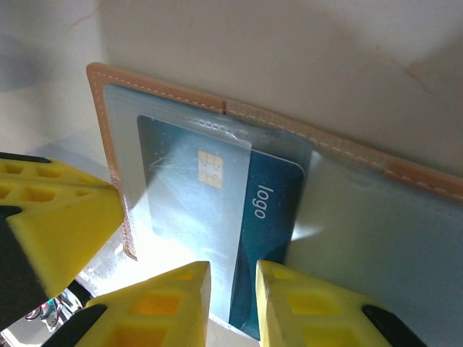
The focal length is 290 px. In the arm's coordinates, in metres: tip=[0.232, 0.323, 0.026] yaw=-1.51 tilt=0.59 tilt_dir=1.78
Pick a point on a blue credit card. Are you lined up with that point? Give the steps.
Blue credit card: at (248, 209)
Going straight down, the gripper lands at: (245, 260)
Error right in the image ≈ 0.000 m
Error up in the image ≈ 0.022 m
Image right, in the arm's axes = (cos(yaw), sin(yaw)) = (cos(-1.51), sin(-1.51)) = (0.061, -0.998)
Image up, in the arm's axes = (-sin(yaw), cos(yaw)) = (0.998, 0.061)
Move = error right * image right + error up * image up = 0.000 * (0.061, -0.998) + 0.022 * (0.998, 0.061) = (0.022, 0.001) m
Target = tip + move = (0.232, 0.323) + (0.022, 0.001) = (0.254, 0.324) m
Distance to move = sqrt(0.022^2 + 0.001^2) = 0.022 m
Lined up (within 0.02 m)? 0.022 >= 0.02, so no
